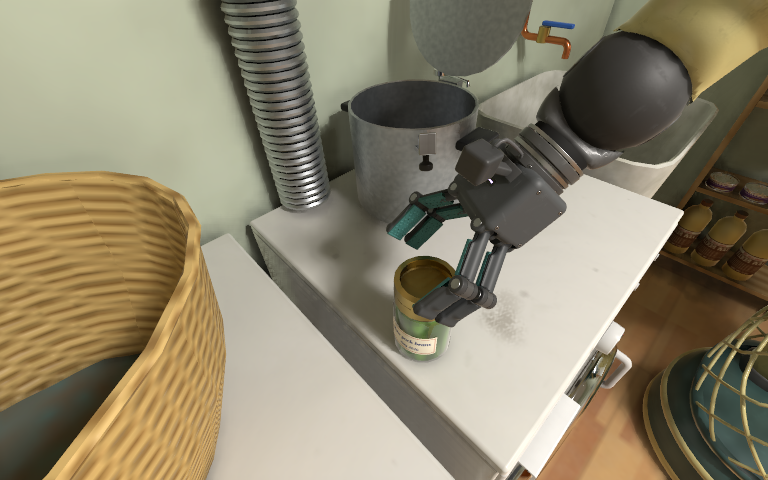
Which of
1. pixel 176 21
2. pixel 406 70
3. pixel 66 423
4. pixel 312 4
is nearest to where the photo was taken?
pixel 66 423

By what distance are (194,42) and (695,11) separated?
561 millimetres

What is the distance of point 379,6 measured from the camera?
2.176 feet

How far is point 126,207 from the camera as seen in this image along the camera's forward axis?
13.63 inches

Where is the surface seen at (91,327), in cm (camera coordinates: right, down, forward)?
(-36.4, 10.9, 42.0)

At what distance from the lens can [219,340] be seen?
300mm

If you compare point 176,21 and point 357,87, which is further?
point 357,87

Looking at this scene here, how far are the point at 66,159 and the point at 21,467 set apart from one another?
364 millimetres

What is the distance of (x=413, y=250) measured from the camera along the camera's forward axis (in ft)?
1.905

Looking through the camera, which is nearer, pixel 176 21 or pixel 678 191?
pixel 176 21

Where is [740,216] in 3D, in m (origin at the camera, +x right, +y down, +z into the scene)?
(1.362, -0.090, 1.290)

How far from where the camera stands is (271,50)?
477mm

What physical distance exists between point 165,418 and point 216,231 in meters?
0.497

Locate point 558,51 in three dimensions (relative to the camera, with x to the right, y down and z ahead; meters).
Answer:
(0.654, -0.707, 1.266)

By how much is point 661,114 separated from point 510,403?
321 millimetres

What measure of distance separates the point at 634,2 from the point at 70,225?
75.03 inches

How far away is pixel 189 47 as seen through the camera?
486 mm

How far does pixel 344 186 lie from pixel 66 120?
1.447ft

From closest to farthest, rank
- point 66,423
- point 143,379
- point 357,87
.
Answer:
point 143,379 < point 66,423 < point 357,87

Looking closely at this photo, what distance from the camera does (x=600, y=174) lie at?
81.0 cm

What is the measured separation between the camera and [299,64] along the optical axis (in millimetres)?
504

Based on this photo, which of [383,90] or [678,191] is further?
[678,191]

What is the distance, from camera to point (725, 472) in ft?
2.873
